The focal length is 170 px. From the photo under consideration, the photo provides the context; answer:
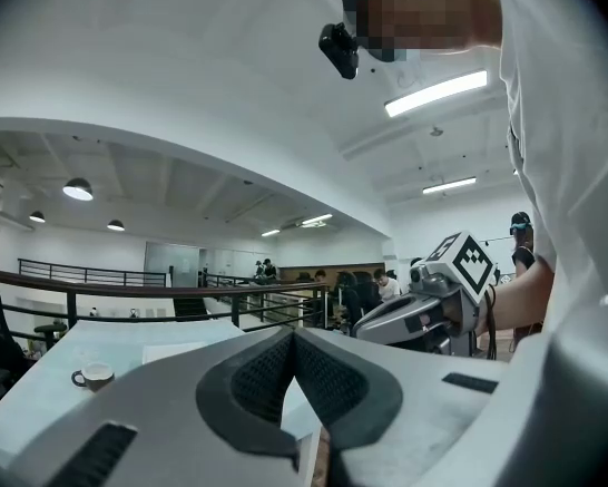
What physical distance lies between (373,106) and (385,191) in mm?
2525

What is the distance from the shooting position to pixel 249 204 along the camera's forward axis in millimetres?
5551

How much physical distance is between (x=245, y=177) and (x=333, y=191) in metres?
1.54

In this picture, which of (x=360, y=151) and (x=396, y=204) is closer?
(x=360, y=151)

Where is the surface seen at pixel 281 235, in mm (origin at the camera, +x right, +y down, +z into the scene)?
(-935, -323, 6830)

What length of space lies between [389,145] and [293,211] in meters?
3.86

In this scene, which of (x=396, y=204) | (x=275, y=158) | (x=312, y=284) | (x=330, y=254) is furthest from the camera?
(x=330, y=254)

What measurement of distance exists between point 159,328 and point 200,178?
14.547ft

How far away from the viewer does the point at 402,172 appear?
3746 mm

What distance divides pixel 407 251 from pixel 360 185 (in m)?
2.55

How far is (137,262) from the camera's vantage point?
4421mm

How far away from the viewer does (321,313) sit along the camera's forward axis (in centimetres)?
230.1

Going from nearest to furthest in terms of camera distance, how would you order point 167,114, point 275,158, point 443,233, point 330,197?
point 167,114 < point 275,158 < point 330,197 < point 443,233

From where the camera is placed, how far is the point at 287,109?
2169mm

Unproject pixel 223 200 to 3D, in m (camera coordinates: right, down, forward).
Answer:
(-2.703, -1.478, 5.199)

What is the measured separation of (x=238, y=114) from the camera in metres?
1.59

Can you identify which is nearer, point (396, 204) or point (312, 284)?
point (312, 284)

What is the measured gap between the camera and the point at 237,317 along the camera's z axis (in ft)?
4.49

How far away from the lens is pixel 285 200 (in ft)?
17.09

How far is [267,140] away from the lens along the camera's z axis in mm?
1854

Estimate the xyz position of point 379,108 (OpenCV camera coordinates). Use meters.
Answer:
(1.251, -2.193, 2.206)

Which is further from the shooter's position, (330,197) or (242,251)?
(242,251)

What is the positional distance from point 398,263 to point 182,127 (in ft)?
18.41
